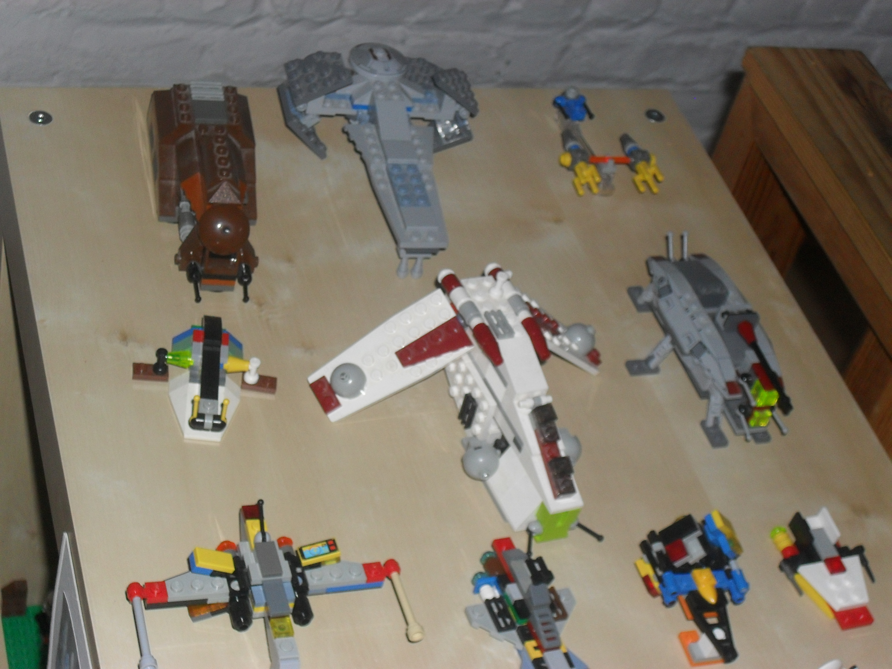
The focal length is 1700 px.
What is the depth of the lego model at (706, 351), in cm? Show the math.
Edge pixels: (637, 287), (785, 433)
Physical size ~ 10.1 cm
Apparent size = sqrt((785 - 637)**2 + (433 - 287)**2) = 208 px
Distance from the camera = focal length * physical size / apparent size = 1700 * 10.1 / 208 = 82.5 cm
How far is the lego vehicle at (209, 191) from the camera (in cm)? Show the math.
Edge pixels: (177, 83), (198, 302)
Physical size ~ 10.7 cm
Apparent size = sqrt((198 - 177)**2 + (302 - 83)**2) = 220 px
Distance from the camera = focal length * physical size / apparent size = 1700 * 10.7 / 220 = 82.7 cm
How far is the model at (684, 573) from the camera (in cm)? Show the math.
Edge pixels: (672, 522), (734, 660)
Physical size ~ 6.4 cm
Apparent size = sqrt((734 - 672)**2 + (660 - 522)**2) = 151 px
Distance from the camera = focal length * physical size / apparent size = 1700 * 6.4 / 151 = 72.1 cm
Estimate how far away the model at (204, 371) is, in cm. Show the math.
Edge pixels: (156, 351), (225, 430)
Physical size ~ 4.6 cm
Apparent size = sqrt((225 - 156)**2 + (430 - 351)**2) = 105 px
Distance from the camera = focal length * physical size / apparent size = 1700 * 4.6 / 105 = 74.5 cm
